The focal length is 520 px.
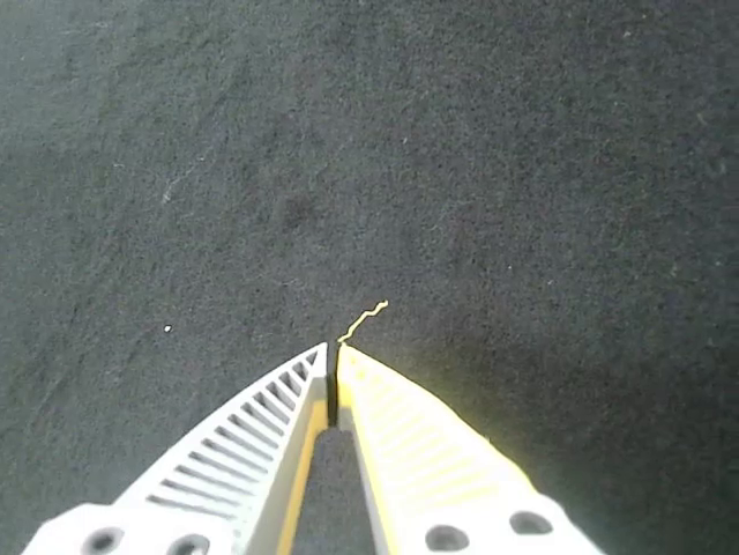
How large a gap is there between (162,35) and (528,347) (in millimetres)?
199

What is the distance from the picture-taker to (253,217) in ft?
0.624

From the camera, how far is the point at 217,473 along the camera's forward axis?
0.087 meters

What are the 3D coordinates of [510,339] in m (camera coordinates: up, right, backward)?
(-0.020, 0.044, -0.151)

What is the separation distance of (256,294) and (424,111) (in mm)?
85

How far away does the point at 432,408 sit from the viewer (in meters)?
0.104

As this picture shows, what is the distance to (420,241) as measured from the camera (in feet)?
0.549

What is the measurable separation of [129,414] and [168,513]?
0.405 feet

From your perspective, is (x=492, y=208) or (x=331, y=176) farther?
(x=331, y=176)

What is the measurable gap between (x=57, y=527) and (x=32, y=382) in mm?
156

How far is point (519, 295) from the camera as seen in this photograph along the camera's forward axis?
15.3cm

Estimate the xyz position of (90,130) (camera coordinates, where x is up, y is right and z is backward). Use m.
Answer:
(0.061, -0.115, -0.229)

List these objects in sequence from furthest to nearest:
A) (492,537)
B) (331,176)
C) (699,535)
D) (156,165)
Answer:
1. (156,165)
2. (331,176)
3. (699,535)
4. (492,537)

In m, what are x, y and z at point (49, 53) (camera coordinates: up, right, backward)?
(0.103, -0.147, -0.251)

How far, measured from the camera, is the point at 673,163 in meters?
0.149

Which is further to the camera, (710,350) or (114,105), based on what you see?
(114,105)

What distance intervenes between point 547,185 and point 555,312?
39mm

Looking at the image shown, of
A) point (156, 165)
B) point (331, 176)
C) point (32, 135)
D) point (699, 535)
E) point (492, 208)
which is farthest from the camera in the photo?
point (32, 135)

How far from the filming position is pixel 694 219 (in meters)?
0.144

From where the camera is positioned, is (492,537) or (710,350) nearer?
(492,537)

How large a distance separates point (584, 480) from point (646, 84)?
0.376 ft

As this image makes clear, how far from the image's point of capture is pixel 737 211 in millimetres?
141

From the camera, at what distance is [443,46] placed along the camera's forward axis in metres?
0.183
